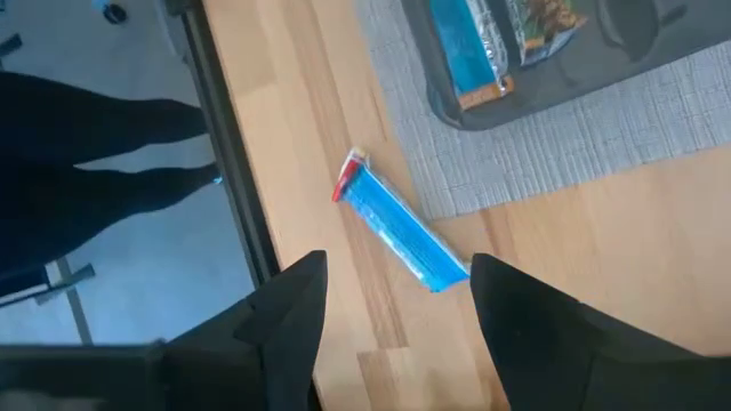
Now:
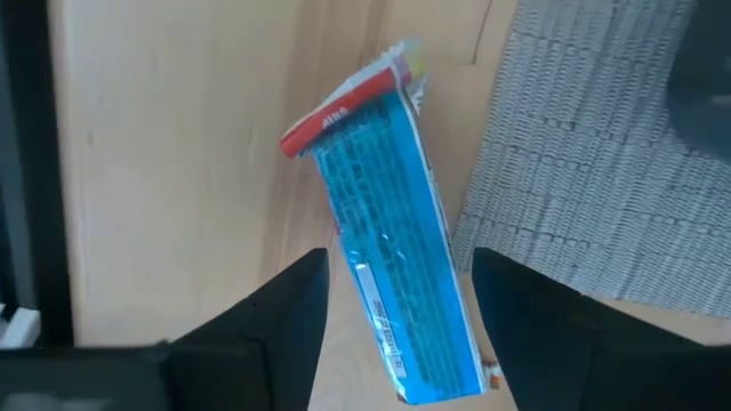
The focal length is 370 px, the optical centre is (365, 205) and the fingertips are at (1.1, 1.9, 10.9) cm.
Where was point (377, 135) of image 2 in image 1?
[359, 181]
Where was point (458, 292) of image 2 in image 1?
[426, 230]
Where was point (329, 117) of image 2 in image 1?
[341, 183]
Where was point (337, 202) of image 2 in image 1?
[359, 210]
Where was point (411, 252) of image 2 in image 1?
[394, 218]
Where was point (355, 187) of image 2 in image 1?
[361, 202]
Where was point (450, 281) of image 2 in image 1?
[417, 226]
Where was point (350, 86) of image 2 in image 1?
[344, 171]
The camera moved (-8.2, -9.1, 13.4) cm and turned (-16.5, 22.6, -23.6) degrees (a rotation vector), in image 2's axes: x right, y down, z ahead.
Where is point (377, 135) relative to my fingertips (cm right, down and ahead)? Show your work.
Same point in image 1: (359, 181)
Lens distortion: small
Without the rotation = (359, 181) rotated by (16.5, -22.6, 23.6) degrees = (238, 30)
Parallax in x = 238 - 377 = -139 px
Pixels from centre = 238 - 365 = -127 px
Depth = (focal length * move right - pixels from centre * move ahead) / parallax = (370 * (-8.2) - (-127) * 13.4) / (-139) = (-3034 - (-1701.8)) / (-139) = -1332.2 / (-139) = 9.6 cm
Right of the camera = (x - centre x) * depth / focal length = (377 - 365) * 9.6 / 370 = 0.3 cm
Down from the camera = (y - centre y) * depth / focal length = (135 - 205) * 9.6 / 370 = -1.8 cm
Offset = (right, down, depth) - fingertips = (0.3, -1.8, 9.6) - (1.1, 1.9, 10.9) = (-0.8, -3.7, -1.3) cm
Would closing now pinch that exact spot? no
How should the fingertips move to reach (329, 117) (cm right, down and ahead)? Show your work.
Same point in image 1: (341, 183)
Lens distortion: small
Without the rotation = (341, 183) rotated by (16.5, -22.6, 23.6) degrees = (217, 21)
Parallax in x = 217 - 329 = -112 px
Pixels from centre = 217 - 365 = -148 px
Depth = (focal length * move right - pixels from centre * move ahead) / parallax = (370 * (-8.2) - (-148) * 13.4) / (-112) = (-3034 - (-1983.2)) / (-112) = -1050.8 / (-112) = 9.4 cm
Right of the camera = (x - centre x) * depth / focal length = (329 - 365) * 9.4 / 370 = -0.9 cm
Down from the camera = (y - centre y) * depth / focal length = (117 - 205) * 9.4 / 370 = -2.2 cm
Offset = (right, down, depth) - fingertips = (-0.9, -2.2, 9.4) - (1.1, 1.9, 10.9) = (-2.0, -4.1, -1.5) cm
Would closing now pinch that exact spot? no
